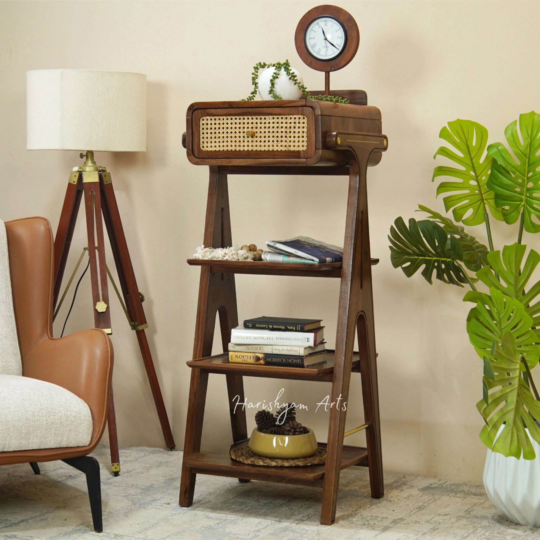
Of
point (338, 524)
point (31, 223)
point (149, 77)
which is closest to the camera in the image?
point (338, 524)

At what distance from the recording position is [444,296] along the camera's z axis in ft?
18.8

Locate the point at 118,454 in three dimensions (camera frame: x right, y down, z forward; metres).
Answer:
(-0.60, 0.73, 5.87)

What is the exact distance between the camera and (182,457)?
17.7 ft

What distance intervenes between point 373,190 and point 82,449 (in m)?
1.87

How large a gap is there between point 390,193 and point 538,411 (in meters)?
1.64

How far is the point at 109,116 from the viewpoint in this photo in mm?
5805

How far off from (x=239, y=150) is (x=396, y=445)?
170cm

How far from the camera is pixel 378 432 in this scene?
208 inches

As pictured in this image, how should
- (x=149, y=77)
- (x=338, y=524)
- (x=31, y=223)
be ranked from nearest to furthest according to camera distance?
1. (x=338, y=524)
2. (x=31, y=223)
3. (x=149, y=77)

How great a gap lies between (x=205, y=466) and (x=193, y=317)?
169 cm

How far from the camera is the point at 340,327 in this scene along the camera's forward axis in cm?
474

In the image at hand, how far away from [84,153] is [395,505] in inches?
84.1

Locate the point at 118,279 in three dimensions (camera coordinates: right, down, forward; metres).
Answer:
(-0.68, 0.04, 6.71)

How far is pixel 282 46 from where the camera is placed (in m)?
6.08

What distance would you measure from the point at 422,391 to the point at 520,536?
4.37ft

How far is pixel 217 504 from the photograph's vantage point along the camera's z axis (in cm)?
509

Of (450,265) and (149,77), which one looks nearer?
(450,265)

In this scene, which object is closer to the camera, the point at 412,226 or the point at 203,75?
the point at 412,226

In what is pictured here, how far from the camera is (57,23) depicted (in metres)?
6.89

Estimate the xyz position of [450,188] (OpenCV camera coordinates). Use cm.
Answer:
(64, -29, 526)

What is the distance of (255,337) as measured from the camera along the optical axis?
15.9 feet
